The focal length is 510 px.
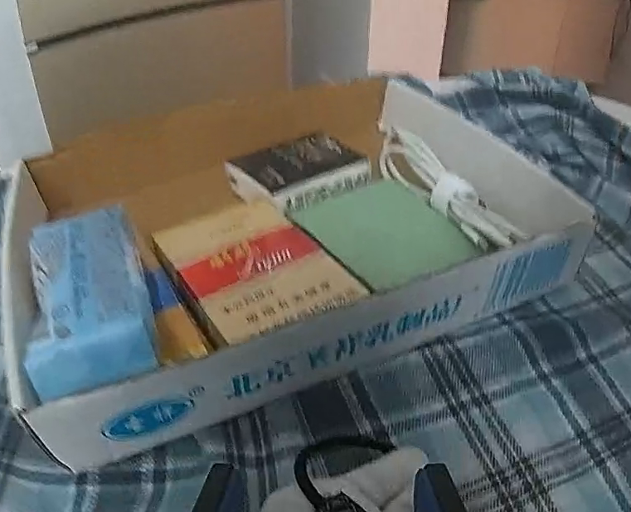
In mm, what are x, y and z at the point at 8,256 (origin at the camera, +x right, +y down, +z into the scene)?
(-124, -5, 181)

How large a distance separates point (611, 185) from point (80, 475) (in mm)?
336

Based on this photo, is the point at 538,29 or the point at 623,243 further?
the point at 538,29

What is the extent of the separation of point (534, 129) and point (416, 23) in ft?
3.384

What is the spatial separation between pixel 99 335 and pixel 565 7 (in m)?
1.698

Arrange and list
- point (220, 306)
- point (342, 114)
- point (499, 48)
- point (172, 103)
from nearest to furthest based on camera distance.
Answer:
1. point (220, 306)
2. point (342, 114)
3. point (172, 103)
4. point (499, 48)

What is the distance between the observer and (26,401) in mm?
129

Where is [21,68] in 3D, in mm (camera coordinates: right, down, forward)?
(-820, -567, 1204)

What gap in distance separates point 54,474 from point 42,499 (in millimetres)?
11

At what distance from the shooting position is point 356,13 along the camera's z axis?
121.6cm

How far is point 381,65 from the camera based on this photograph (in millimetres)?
1269

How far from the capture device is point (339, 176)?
0.878ft

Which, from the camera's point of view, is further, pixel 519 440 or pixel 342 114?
pixel 342 114

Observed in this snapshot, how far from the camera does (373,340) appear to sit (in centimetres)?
17.6

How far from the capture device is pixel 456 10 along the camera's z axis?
1308 millimetres

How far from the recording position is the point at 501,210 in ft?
0.868

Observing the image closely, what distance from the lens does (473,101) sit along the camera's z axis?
0.367 metres

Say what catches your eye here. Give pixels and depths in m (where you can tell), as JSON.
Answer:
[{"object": "white cable", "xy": [446, 193]}, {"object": "plaid cloth", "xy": [579, 408], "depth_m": 0.174}, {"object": "blue sponge", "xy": [89, 301], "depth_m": 0.146}, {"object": "cardboard box", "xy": [330, 359], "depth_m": 0.171}]
